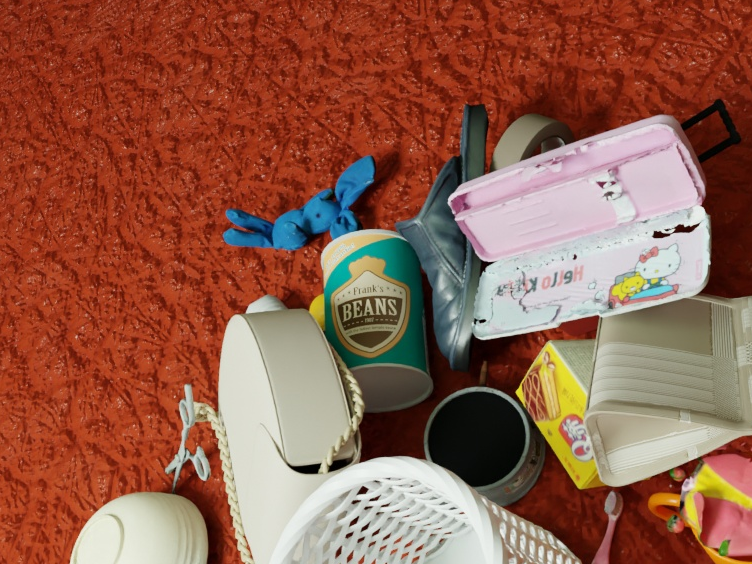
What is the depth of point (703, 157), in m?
0.710
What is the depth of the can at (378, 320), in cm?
87.0
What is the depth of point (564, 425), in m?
0.701
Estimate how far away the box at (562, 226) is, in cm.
69.7
